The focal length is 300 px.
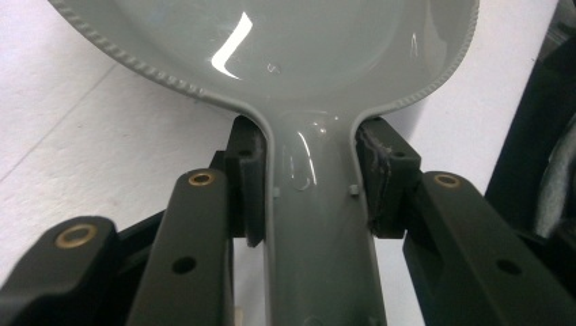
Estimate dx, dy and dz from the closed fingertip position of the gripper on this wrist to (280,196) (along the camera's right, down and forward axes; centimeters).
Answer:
(-0.7, 1.5, -1.8)

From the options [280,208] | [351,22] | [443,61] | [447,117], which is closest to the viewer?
[280,208]

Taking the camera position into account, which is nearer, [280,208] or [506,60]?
[280,208]

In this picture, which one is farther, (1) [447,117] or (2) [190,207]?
(1) [447,117]

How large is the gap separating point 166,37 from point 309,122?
0.064m

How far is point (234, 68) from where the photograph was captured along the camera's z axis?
4.75 inches

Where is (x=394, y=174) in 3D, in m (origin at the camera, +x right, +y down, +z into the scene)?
(0.028, 0.003, 0.077)

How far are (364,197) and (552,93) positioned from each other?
0.265 meters

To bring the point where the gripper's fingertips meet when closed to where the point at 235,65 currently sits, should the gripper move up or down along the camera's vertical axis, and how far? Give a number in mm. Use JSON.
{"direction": "up", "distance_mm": 36}

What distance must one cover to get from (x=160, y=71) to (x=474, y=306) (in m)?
0.093

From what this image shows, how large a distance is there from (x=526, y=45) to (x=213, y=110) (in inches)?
8.24

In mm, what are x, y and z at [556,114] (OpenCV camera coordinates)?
(233, -42, 254)

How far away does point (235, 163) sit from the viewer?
7.9 centimetres

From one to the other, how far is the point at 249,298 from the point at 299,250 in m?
0.062

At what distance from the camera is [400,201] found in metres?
0.082

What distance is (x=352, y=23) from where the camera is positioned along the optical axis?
0.458 feet

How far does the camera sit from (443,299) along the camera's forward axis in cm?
6.2

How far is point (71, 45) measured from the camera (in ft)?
0.473

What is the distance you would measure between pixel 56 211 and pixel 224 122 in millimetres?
82

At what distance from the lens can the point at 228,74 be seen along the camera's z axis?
0.119 m

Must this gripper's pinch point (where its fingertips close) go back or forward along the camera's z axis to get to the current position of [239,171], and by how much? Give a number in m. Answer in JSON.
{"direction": "back", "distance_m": 0.029}

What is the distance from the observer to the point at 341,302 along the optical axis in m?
0.076

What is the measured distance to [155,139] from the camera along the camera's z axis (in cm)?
14.0

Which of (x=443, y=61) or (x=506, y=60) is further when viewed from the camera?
(x=506, y=60)

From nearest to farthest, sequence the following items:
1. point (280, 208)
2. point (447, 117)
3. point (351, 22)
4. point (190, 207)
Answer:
point (190, 207), point (280, 208), point (351, 22), point (447, 117)

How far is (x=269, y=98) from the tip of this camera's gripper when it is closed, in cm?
2.5

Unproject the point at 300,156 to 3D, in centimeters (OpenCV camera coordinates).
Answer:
(0.4, -0.2, 9.5)
